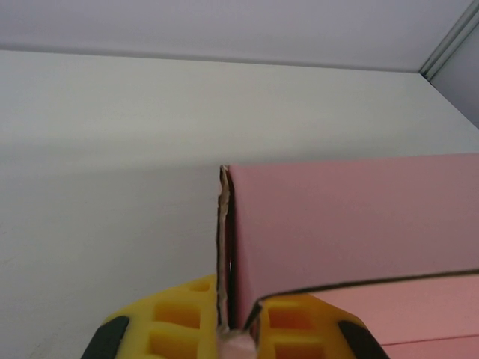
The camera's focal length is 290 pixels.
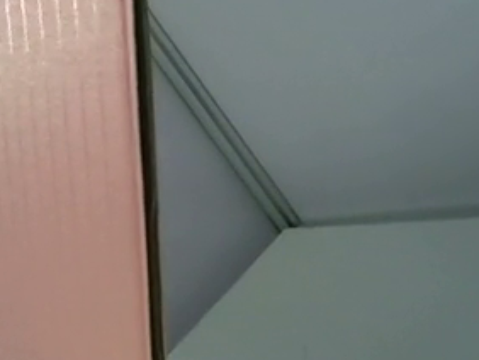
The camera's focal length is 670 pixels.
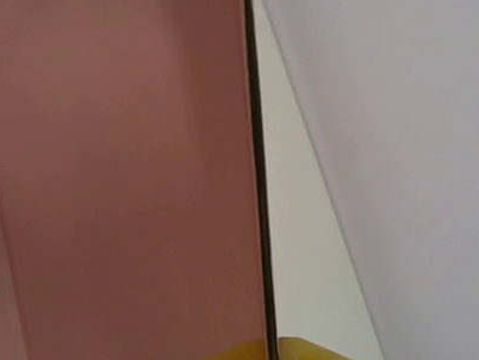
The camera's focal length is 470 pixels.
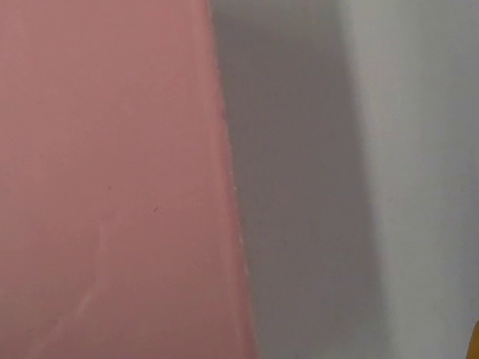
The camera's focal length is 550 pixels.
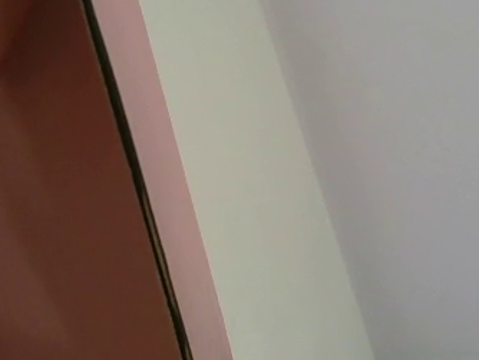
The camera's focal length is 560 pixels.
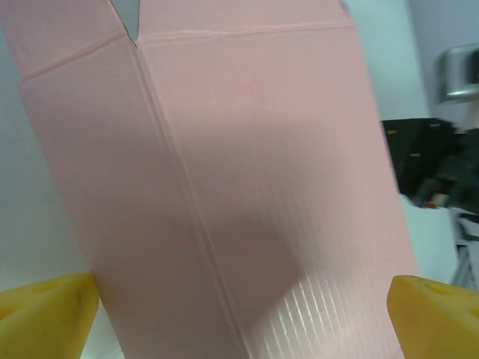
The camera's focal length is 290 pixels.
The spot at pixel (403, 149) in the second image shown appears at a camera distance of 72.2 centimetres.
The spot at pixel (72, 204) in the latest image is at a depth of 9.0 centimetres.
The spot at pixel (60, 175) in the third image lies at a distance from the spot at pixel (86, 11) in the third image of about 4.3 centimetres.
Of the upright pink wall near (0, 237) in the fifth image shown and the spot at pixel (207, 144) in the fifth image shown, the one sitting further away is the spot at pixel (207, 144) in the fifth image shown.
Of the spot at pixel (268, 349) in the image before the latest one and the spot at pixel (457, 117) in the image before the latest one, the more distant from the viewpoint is the spot at pixel (457, 117) in the image before the latest one.
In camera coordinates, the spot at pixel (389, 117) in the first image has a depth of 51.6 centimetres.
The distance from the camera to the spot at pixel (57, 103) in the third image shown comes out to 12.4 centimetres.
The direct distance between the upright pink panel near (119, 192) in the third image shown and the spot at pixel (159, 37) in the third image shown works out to 4.0 centimetres.
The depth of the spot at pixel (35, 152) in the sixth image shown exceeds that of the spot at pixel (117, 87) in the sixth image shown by 4.1 centimetres.
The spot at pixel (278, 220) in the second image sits 95.2 centimetres from the camera.
